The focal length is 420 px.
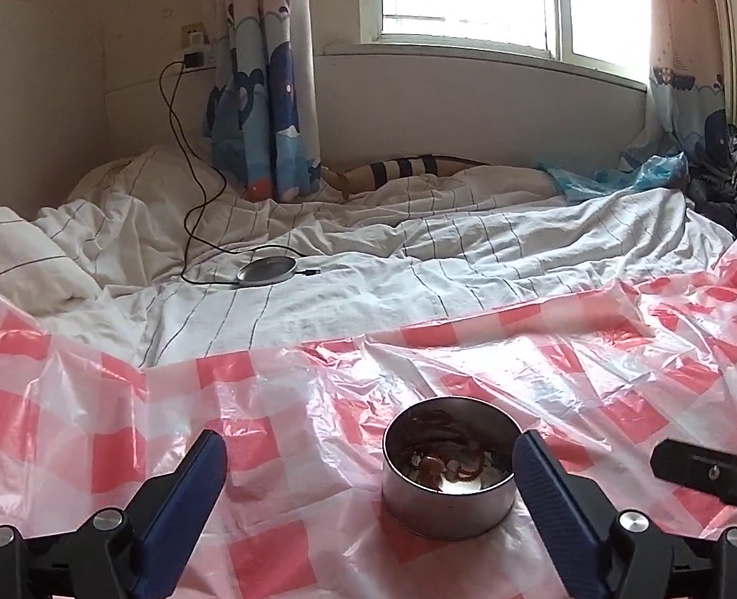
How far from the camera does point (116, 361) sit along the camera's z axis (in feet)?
1.173

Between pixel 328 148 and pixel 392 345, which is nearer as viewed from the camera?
pixel 392 345

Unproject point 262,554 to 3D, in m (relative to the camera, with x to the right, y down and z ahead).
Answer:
(-0.069, 0.165, 0.227)

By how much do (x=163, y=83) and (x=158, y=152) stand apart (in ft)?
1.096

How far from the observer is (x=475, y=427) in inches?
11.95

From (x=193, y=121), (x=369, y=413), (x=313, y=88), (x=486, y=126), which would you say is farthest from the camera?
(x=486, y=126)

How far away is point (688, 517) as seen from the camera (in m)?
0.210

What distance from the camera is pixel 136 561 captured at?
0.063 meters

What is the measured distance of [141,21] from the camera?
2.915 feet

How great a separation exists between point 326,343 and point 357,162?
78.6cm

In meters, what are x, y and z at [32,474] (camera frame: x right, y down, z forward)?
(-0.230, 0.115, 0.195)

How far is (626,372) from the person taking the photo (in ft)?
1.224

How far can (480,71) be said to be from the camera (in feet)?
3.485

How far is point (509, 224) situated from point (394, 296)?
1.204 feet

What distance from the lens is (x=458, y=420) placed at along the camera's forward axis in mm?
307

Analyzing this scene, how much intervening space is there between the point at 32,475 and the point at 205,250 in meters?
0.611

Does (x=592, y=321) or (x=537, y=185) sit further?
(x=537, y=185)

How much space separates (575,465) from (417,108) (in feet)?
3.443

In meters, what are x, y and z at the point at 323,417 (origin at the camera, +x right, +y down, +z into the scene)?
(-0.038, 0.098, 0.335)

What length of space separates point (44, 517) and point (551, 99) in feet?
4.726

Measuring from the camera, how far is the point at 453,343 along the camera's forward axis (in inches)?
18.00

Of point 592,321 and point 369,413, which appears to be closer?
point 369,413

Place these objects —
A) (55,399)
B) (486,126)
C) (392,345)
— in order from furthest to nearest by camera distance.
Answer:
(486,126) > (392,345) > (55,399)
